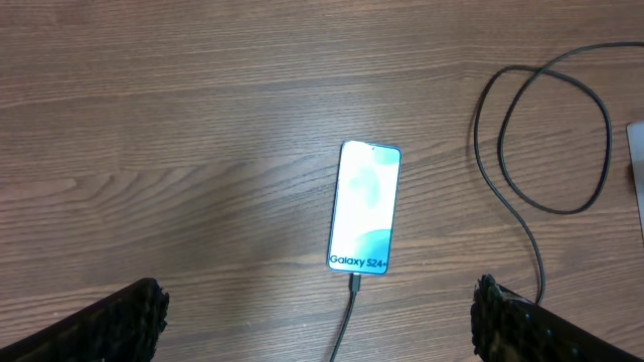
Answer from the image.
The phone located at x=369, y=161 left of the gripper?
nope

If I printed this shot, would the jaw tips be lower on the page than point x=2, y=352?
nope

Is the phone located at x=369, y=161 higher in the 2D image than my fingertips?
yep

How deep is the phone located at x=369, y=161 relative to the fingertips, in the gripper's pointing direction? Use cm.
30.1 cm

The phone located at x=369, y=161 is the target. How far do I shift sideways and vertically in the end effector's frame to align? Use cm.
right 5.7 cm, down 8.2 cm

